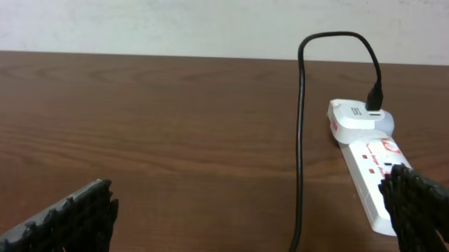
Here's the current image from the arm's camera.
Input: From the wrist camera view, is the black plug on the gripper's left side?
a. No b. Yes
Output: a. No
Input: how much distance between gripper fingers and the white adapter @ x=361, y=128
a. 26.7 centimeters b. 47.1 centimeters
Output: a. 26.7 centimeters
Input: How far must the jaws travel forward to reach the level of the black plug?
a. 11.4 centimeters b. 46.4 centimeters c. 23.0 centimeters
Output: c. 23.0 centimeters
